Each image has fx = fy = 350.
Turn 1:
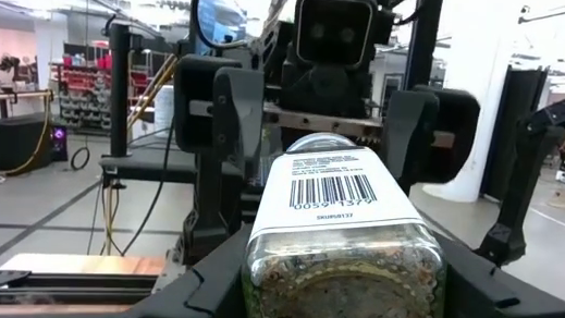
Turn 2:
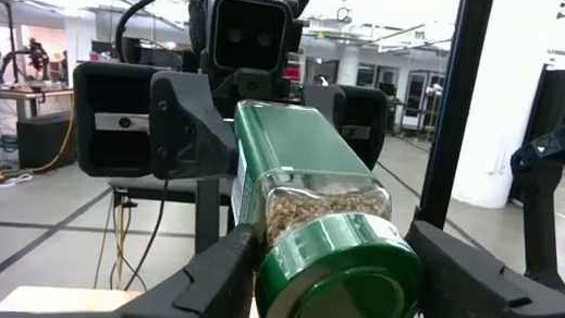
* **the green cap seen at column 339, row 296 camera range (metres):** 0.08
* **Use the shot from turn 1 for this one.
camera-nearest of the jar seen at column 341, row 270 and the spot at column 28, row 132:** jar seen at column 341, row 270
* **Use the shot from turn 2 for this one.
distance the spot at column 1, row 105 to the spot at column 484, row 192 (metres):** 6.05
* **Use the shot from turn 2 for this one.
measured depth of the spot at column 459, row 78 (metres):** 0.48
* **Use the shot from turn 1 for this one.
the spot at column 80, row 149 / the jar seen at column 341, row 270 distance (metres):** 5.67
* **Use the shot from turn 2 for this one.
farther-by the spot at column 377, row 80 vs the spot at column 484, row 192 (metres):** 1.27
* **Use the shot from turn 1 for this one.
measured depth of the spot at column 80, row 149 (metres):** 4.99
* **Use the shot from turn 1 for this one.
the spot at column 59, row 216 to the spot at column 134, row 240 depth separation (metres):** 0.67
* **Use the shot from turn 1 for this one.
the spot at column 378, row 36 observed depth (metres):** 0.23
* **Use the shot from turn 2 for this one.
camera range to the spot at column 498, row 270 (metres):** 0.07
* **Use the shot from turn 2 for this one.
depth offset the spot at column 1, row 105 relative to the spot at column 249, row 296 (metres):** 4.51
